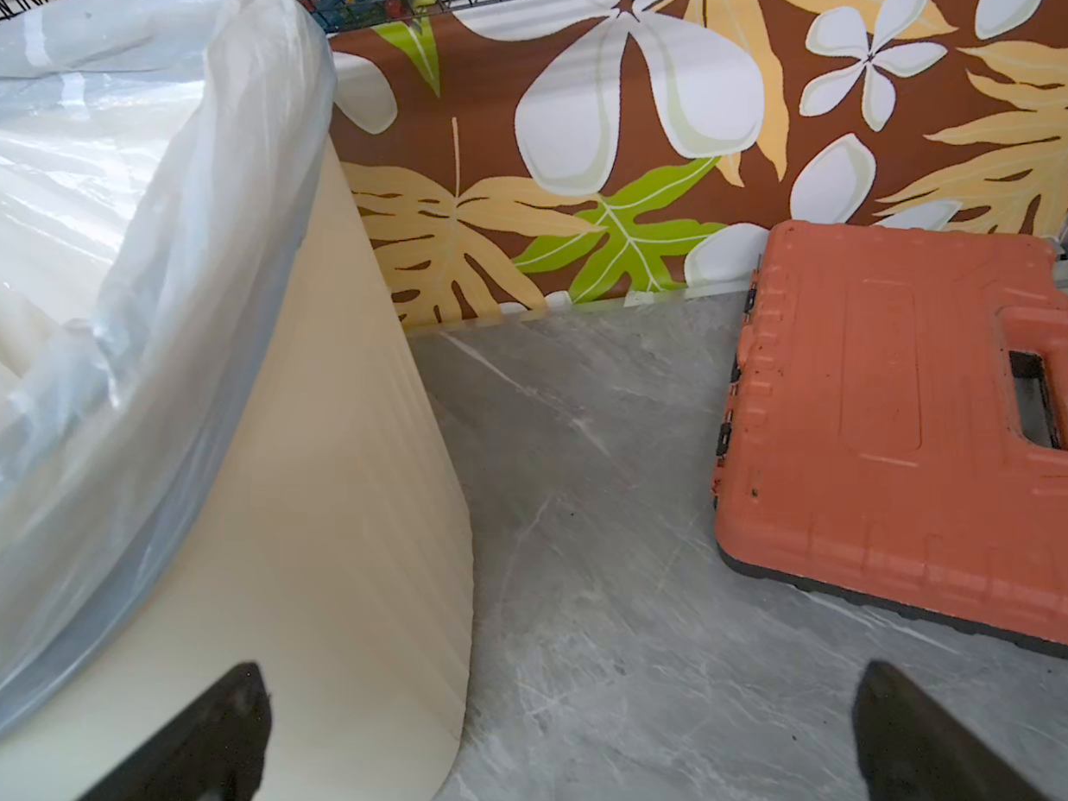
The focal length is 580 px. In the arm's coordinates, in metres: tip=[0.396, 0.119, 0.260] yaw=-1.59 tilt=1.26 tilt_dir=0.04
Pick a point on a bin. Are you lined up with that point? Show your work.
Bin: at (308, 477)
Where the gripper would land, going straight down: below the picture
Error right in the picture ≈ -0.077 m
Error up in the picture ≈ 0.065 m
Picture right, in the arm's axes = (cos(yaw), sin(yaw)) = (cos(-1.59), sin(-1.59)) = (-0.019, -1.000)
Picture up, in the arm's axes = (-sin(yaw), cos(yaw)) = (1.000, -0.019)
Move = error right × picture right + error up × picture up = -0.077 × (-0.019, -1.000) + 0.065 × (1.000, -0.019) = (0.066, 0.076) m
Goal = tip + move = (0.396, 0.119) + (0.066, 0.076) = (0.462, 0.195) m
Distance to move = √(0.066² + 0.076²) = 0.101 m
Lined up (within 0.02 m)? 0.101 ≥ 0.02, so no
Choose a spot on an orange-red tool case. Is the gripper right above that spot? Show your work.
Orange-red tool case: at (909, 431)
Where the gripper would land, going straight down: below the picture
Error right in the picture ≈ 0.170 m
Error up in the picture ≈ 0.179 m
Picture right, in the arm's axes = (cos(yaw), sin(yaw)) = (cos(-1.59), sin(-1.59)) = (-0.019, -1.000)
Picture up, in the arm's axes = (-sin(yaw), cos(yaw)) = (1.000, -0.019)
Move = error right × picture right + error up × picture up = 0.170 × (-0.019, -1.000) + 0.179 × (1.000, -0.019) = (0.176, -0.173) m
Goal = tip + move = (0.396, 0.119) + (0.176, -0.173) = (0.572, -0.054) m
Distance to move = √(0.176² + (-0.173)²) = 0.247 m
Lined up (within 0.02 m)? 0.247 ≥ 0.02, so no
